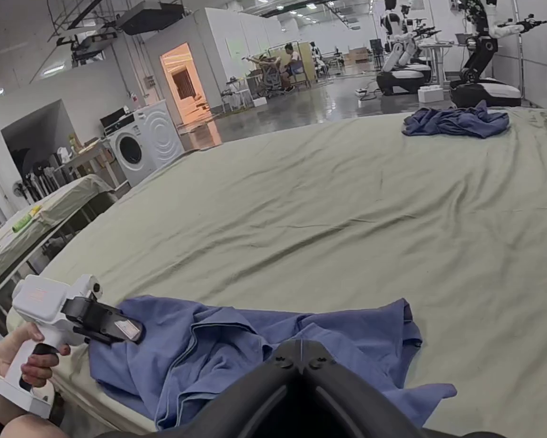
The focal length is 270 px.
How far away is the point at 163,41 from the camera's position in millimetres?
6333

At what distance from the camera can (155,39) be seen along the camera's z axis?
6.313 metres

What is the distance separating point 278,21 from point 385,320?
28.039 feet

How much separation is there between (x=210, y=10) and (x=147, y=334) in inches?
321.93

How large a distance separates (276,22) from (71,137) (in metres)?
6.536

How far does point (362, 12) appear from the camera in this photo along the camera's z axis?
5.784 meters

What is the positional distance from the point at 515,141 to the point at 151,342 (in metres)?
0.915

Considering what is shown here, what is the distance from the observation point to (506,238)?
289mm

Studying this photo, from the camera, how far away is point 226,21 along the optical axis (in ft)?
20.429

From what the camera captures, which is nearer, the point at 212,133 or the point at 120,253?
the point at 120,253

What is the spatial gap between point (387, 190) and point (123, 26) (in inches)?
305.48

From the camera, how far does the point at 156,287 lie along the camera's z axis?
441mm

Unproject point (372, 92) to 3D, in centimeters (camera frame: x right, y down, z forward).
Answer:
(156.1, -209.0, 391.5)

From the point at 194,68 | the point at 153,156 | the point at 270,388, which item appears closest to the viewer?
the point at 270,388

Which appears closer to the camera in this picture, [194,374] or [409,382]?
[409,382]

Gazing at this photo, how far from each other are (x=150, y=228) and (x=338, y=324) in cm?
58.3

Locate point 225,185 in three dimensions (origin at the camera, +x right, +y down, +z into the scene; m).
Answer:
(-0.139, -0.097, 0.764)

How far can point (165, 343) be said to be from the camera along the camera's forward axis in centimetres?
27.2

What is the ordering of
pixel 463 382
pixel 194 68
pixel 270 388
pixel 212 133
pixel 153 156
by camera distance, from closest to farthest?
1. pixel 270 388
2. pixel 463 382
3. pixel 153 156
4. pixel 212 133
5. pixel 194 68

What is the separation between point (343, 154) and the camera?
2.313ft

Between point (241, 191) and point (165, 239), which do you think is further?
point (241, 191)

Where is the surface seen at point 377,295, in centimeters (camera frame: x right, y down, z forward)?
(12.4, 9.1, 29.7)

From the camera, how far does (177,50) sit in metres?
6.507
